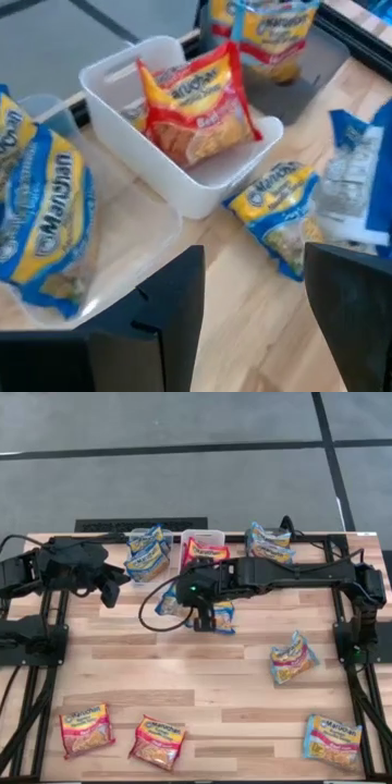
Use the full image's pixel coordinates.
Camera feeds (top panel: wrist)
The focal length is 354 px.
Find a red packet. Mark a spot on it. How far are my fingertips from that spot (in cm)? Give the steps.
Where the fingertips would meet: at (253, 261), depth ≈ 11.0 cm
Red packet: at (192, 102), depth ≈ 36.9 cm
Forward = object depth − fingertip depth = 36.9 − 11.0 = 25.9 cm
Right of the fingertips ≈ -4.0 cm
Down from the fingertips ≈ -12.0 cm
Distance = √(forward² + right² + down²) = √(25.9² + (-4.0)² + (-12.0)²) = 28.8 cm
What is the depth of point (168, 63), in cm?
44.1
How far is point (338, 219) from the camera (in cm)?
20.2
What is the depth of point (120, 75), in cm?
41.1
